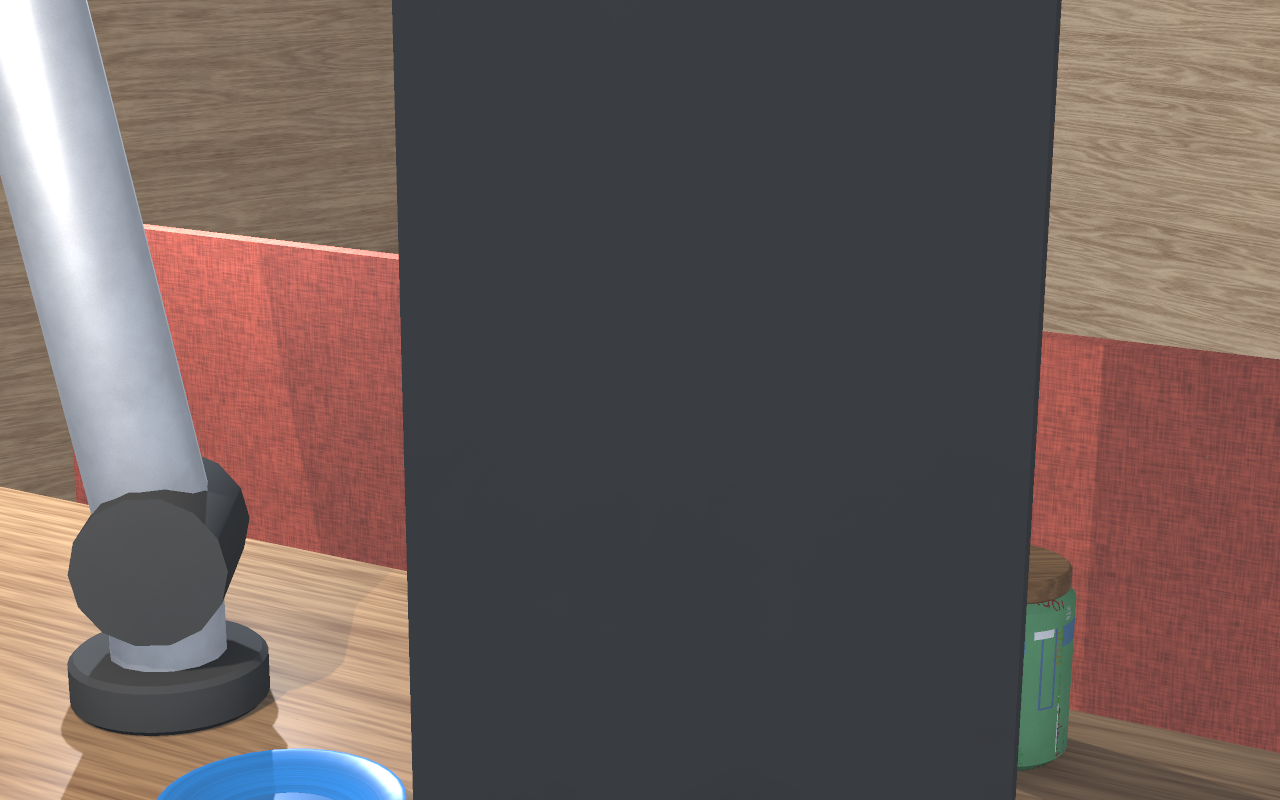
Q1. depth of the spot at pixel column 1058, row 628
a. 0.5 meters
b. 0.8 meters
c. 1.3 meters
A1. c

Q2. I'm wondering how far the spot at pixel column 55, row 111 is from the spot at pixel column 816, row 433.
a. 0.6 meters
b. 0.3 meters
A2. a

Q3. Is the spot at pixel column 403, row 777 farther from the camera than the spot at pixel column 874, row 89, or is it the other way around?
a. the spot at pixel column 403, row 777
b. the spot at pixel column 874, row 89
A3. a

